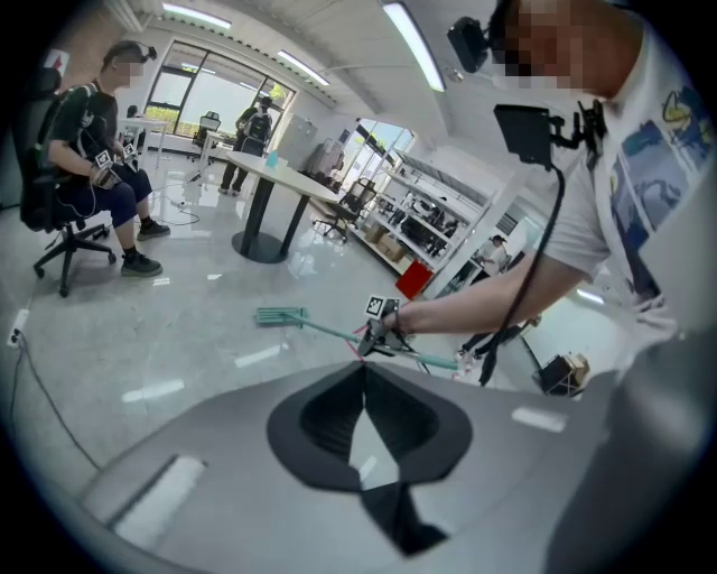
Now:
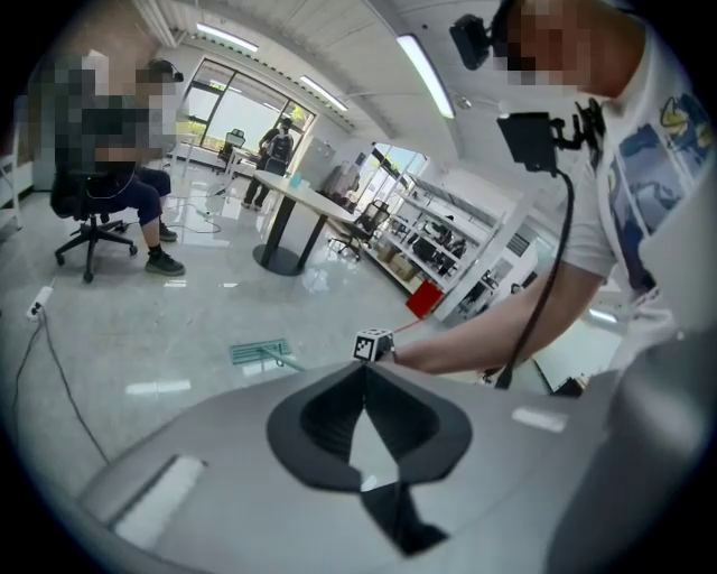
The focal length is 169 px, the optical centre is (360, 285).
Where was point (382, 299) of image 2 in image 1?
[371, 282]
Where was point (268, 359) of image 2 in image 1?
[254, 355]
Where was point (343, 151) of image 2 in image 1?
[325, 129]
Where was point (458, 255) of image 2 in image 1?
[449, 235]
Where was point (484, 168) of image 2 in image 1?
[474, 145]
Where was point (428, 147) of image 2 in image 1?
[415, 123]
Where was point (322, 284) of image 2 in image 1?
[309, 268]
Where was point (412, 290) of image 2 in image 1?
[402, 271]
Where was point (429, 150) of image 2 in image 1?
[416, 126]
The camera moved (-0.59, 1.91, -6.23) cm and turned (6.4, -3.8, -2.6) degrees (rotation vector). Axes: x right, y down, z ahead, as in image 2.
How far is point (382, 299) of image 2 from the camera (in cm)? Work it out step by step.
In image 1: (371, 282)
Lens distortion: small
Without the rotation = (371, 282) rotated by (-6.4, 3.8, 2.6) degrees = (382, 302)
Disparity in y = 302 - 299 = 3 px, too small to triangulate
Estimated depth ~ 198.4 cm
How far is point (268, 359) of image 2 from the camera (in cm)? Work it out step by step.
In image 1: (254, 355)
Lens distortion: too large to triangulate
Estimated depth ~ 77.9 cm
